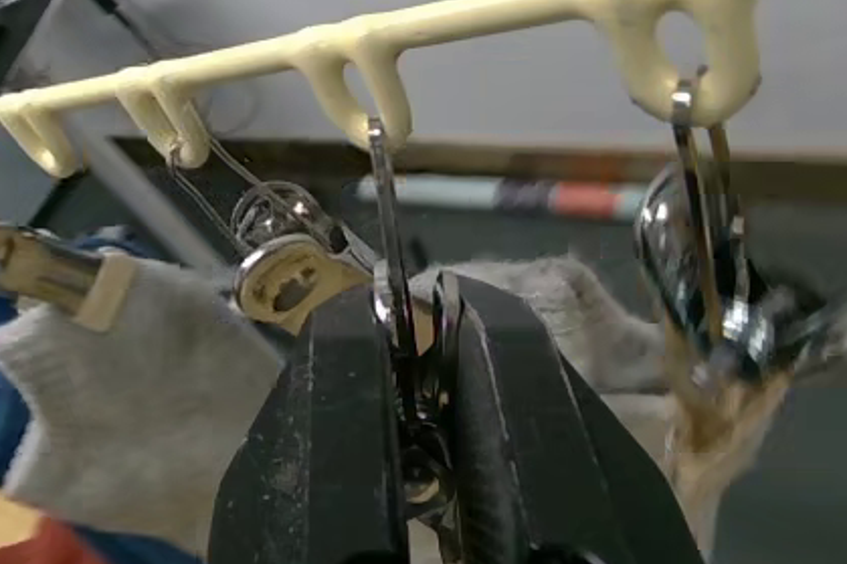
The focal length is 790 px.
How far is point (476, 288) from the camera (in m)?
0.093
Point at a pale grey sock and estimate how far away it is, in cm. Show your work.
Position in the image: (146, 407)
Opposite edges: (67, 521), (169, 266)
Apparent size = √((169 − 67)² + (521 − 266)²) = 275 px
Physical size ≈ 8.3 cm
Depth = focal length × physical size / apparent size = 790 × 8.3 / 275 = 23.8 cm
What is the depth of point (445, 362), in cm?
9.1
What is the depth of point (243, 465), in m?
0.070
